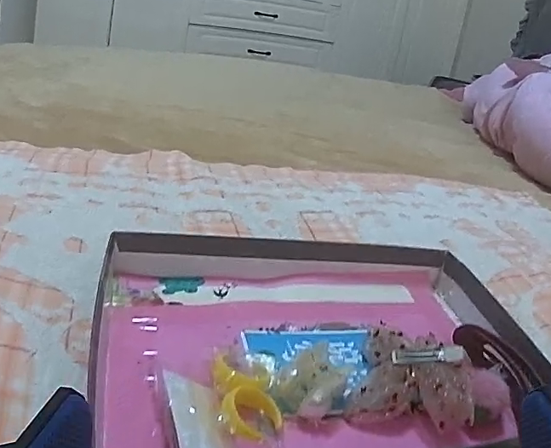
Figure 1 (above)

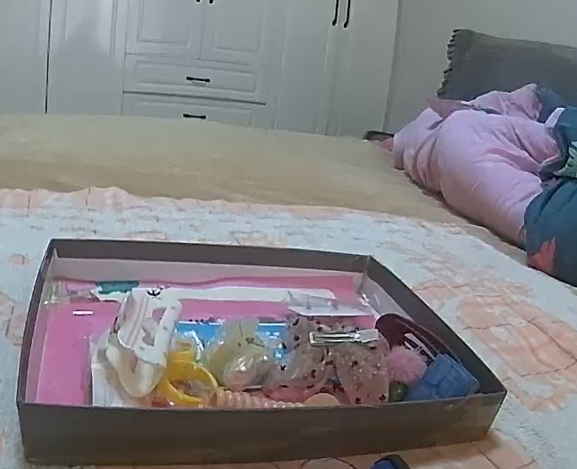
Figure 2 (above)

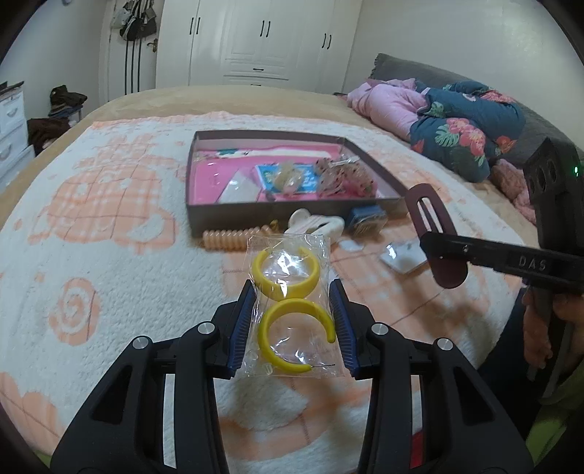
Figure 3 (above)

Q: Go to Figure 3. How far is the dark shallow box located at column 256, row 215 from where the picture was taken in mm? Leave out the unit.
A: 216
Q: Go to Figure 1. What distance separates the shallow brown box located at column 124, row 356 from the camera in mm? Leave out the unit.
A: 326
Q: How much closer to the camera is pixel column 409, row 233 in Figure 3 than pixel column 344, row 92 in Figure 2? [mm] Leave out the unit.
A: 2768
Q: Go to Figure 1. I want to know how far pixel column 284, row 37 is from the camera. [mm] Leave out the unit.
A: 2689
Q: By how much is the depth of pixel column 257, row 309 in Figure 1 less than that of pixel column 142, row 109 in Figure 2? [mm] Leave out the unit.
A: 2252
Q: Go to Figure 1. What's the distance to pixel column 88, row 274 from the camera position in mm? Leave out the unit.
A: 405
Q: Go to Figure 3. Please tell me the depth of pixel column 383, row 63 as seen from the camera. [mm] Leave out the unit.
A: 1632
